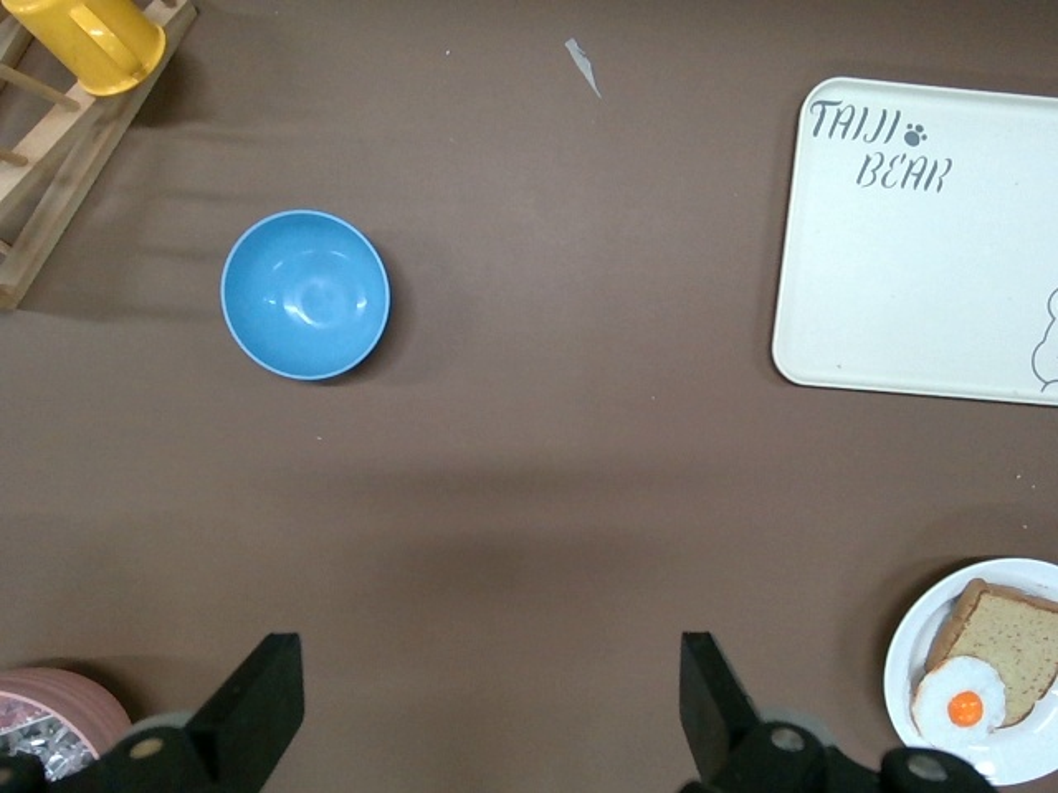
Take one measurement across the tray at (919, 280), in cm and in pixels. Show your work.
Real size ≈ 26.4 cm
Edges: (913, 392), (938, 87)
Size in pixels = √((938 - 913)² + (392 - 87)²) = 306 px
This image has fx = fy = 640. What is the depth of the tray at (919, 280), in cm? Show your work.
Depth = focal length · real size / size in pixels = 640 · 26.4 / 306 = 55.2 cm
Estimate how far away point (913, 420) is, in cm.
58.1
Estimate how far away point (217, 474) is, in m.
0.576
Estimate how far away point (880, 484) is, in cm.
58.7
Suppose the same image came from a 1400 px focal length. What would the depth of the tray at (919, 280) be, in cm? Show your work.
Depth = focal length · real size / size in pixels = 1400 · 26.4 / 306 = 120.8 cm
